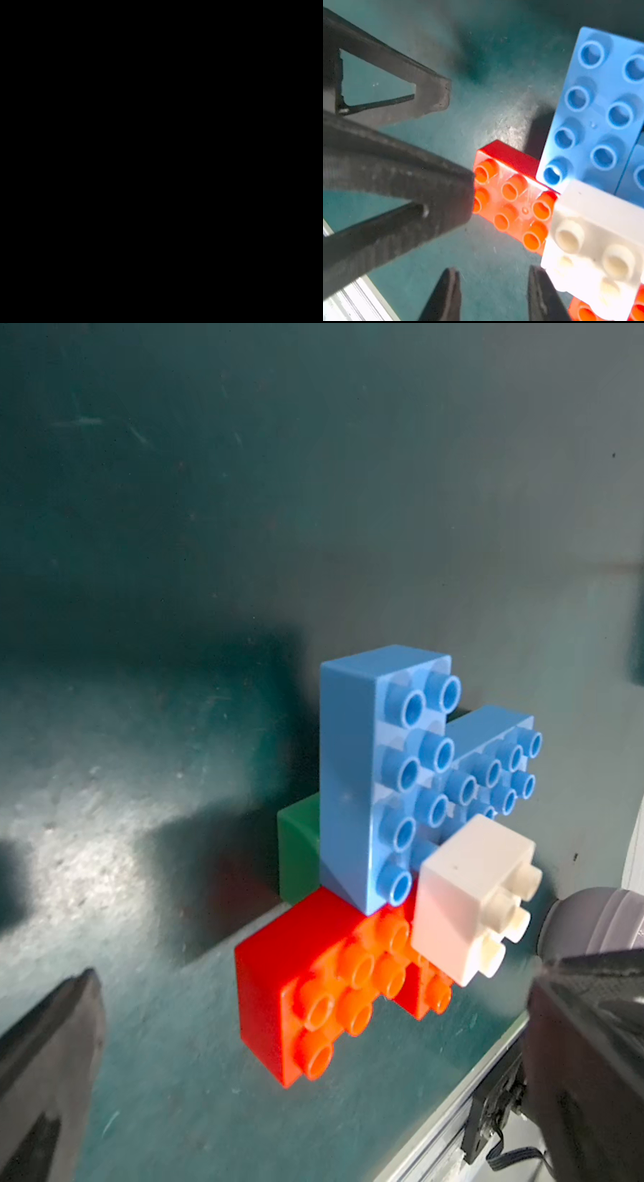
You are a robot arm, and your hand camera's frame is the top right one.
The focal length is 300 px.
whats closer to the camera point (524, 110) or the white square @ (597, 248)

The nearer one is the white square @ (597, 248).

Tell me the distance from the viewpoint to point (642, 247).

I'd say 3.8 inches.

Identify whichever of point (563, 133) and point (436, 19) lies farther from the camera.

Probably point (436, 19).

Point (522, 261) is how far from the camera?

Approximately 8.0 inches.

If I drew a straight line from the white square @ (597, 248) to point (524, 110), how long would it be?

I'd say 3.6 inches.

